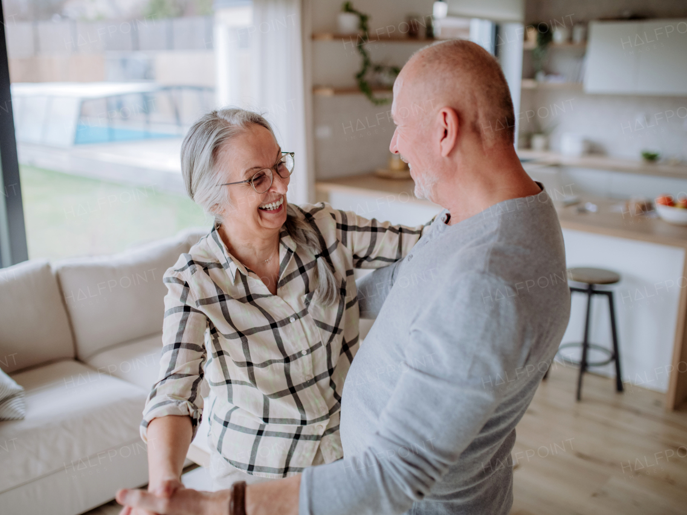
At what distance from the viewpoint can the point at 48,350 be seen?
273 centimetres

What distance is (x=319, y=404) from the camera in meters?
1.32

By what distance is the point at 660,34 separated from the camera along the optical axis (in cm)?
515

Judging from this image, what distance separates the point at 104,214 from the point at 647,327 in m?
4.13

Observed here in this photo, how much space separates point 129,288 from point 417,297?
91.0 inches

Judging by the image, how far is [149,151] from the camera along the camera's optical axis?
452 cm

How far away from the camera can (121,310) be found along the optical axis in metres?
2.92

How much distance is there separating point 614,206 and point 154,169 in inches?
127

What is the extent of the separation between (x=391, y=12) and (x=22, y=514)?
4.13 m

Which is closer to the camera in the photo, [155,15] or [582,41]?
[155,15]

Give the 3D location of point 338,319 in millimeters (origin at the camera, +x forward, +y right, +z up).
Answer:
(1369, -11, -139)

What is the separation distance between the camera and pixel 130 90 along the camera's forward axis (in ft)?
13.5

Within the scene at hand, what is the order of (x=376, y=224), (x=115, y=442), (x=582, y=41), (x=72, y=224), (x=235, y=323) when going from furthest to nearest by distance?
(x=582, y=41)
(x=72, y=224)
(x=115, y=442)
(x=376, y=224)
(x=235, y=323)

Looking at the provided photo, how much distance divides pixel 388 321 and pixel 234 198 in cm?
48

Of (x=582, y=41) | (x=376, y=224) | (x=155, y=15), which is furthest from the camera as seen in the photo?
(x=582, y=41)

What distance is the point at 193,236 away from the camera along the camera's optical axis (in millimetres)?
3296

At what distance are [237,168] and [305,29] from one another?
312 centimetres

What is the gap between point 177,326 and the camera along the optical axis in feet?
3.74

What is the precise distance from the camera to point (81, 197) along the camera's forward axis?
15.3 ft

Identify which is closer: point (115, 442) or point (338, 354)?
point (338, 354)

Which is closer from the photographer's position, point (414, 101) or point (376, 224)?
point (414, 101)

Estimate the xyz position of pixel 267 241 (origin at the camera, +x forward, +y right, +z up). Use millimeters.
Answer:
(1374, -171, 37)

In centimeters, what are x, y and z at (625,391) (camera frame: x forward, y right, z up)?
(330, 152, -73)
